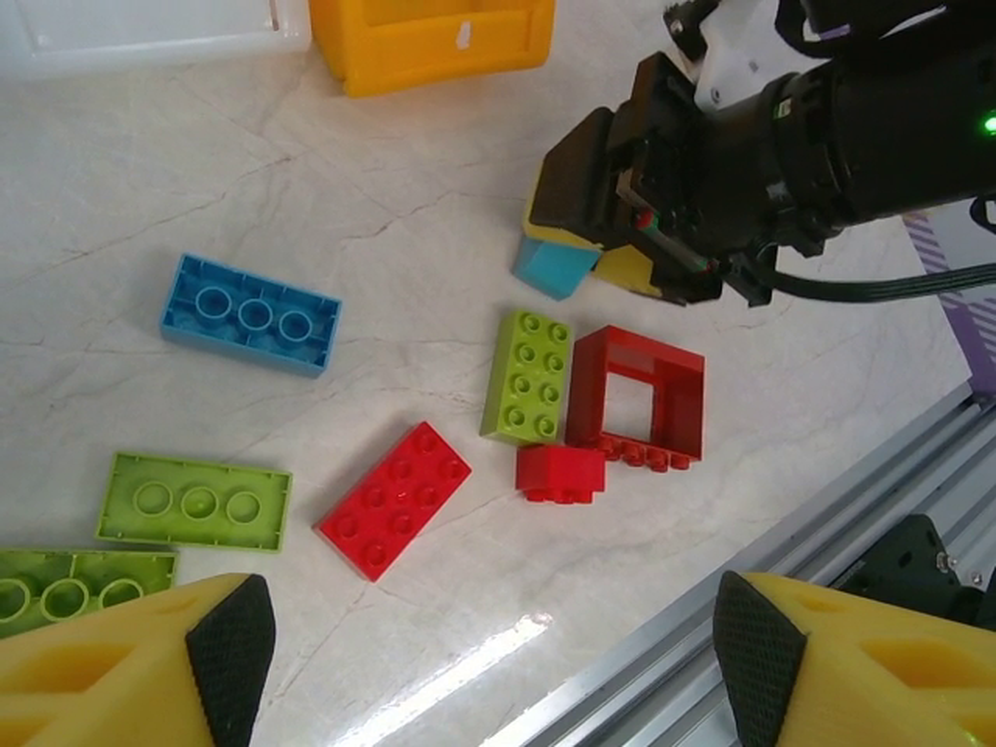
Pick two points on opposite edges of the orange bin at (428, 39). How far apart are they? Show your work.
Actual size ≈ 12.1 cm
Opposite edges: (319, 49), (550, 49)
Size in pixels = 550 - 319 = 231 px
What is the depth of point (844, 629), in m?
0.069
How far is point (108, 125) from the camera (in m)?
0.255
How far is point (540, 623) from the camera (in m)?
0.290
